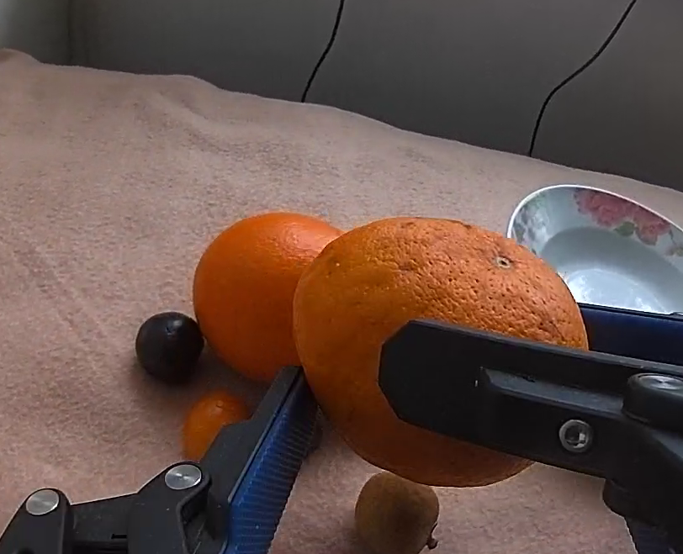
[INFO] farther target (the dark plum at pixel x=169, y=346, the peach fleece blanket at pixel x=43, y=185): peach fleece blanket
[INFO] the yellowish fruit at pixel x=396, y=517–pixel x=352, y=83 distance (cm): 40.8
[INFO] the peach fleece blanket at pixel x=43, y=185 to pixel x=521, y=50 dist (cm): 41.7
